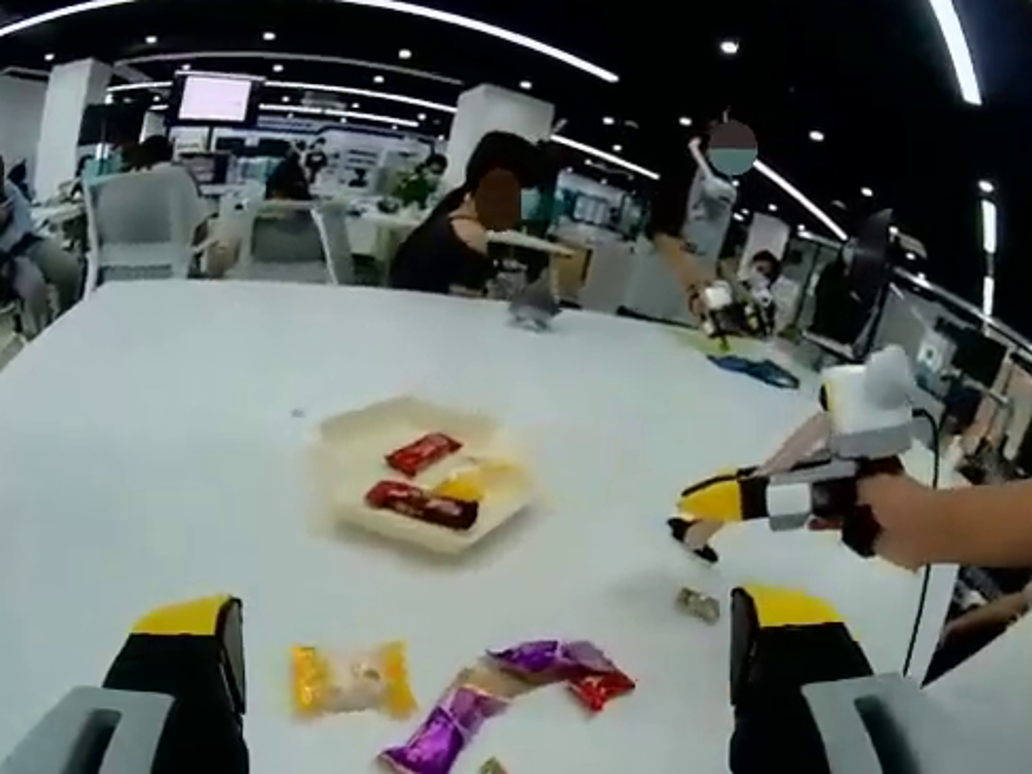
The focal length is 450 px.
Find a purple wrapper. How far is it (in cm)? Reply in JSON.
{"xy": [534, 661], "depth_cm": 24.4}
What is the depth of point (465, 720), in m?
0.202
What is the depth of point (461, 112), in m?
5.110
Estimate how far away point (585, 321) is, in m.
1.165
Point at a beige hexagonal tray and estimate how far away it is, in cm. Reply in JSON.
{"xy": [355, 446], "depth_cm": 43.7}
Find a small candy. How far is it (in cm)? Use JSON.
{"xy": [421, 452], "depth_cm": 43.3}
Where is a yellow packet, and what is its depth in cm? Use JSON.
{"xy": [361, 682], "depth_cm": 20.7}
